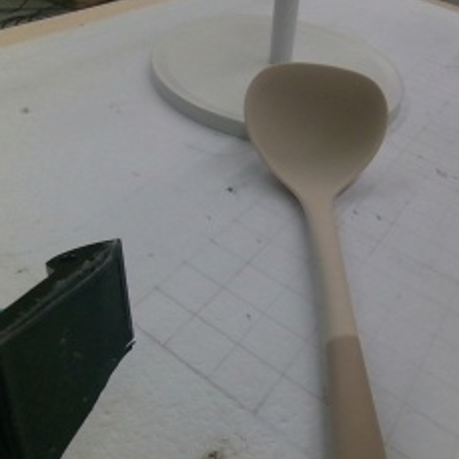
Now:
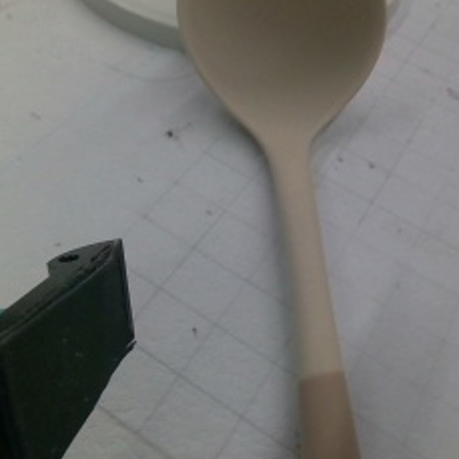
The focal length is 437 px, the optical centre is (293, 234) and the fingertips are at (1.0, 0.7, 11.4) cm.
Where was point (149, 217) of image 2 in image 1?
[215, 241]
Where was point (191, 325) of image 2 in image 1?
[245, 312]
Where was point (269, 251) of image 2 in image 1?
[303, 268]
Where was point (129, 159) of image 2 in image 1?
[201, 204]
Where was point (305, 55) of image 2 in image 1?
[330, 138]
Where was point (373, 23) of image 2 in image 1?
[378, 119]
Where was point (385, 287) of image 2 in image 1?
[390, 297]
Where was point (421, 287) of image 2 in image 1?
[417, 299]
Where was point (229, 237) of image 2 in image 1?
[273, 257]
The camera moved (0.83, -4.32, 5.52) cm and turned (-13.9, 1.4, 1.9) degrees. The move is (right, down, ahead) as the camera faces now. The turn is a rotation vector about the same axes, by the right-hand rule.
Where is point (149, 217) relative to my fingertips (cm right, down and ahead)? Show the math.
In image 1: (215, 241)
Lens distortion: small
With the camera's turn undone = (215, 241) rotated by (13.9, -1.4, -1.9) degrees = (200, 136)
Parallax in y = 136 - 217 = -81 px
Pixels from centre = 136 - 234 = -98 px
Depth = (focal length * move down - pixels from centre * move ahead) / parallax = (437 * (-4.32) - (-98) * 5.52) / (-81) = (-1887.84 - (-540.96)) / (-81) = -1346.88 / (-81) = 16.6 cm
Right of the camera = (x - centre x) * depth / focal length = (149 - 293) * 16.6 / 437 = -5.5 cm
Down from the camera = (y - centre y) * depth / focal length = (217 - 234) * 16.6 / 437 = -0.6 cm
Offset = (right, down, depth) - fingertips = (-5.5, -0.6, 16.6) - (1.0, 0.7, 11.4) = (-6.5, -1.3, 5.2) cm
Between the fingers? no
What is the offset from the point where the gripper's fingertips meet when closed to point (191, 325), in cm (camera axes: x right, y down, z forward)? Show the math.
In image 1: (245, 312)
Lens distortion: small
With the camera's turn undone = (245, 312) rotated by (13.9, -1.4, -1.9) degrees = (236, 207)
Parallax in y = 207 - 325 = -118 px
Pixels from centre = 207 - 234 = -27 px
Depth = (focal length * move down - pixels from centre * move ahead) / parallax = (437 * (-4.32) - (-27) * 5.52) / (-118) = (-1887.84 - (-149.04)) / (-118) = -1738.8 / (-118) = 14.7 cm
Right of the camera = (x - centre x) * depth / focal length = (191 - 293) * 14.7 / 437 = -3.4 cm
Down from the camera = (y - centre y) * depth / focal length = (325 - 234) * 14.7 / 437 = 3.1 cm
Offset = (right, down, depth) - fingertips = (-3.4, 3.1, 14.7) - (1.0, 0.7, 11.4) = (-4.4, 2.4, 3.3) cm
Between the fingers? no
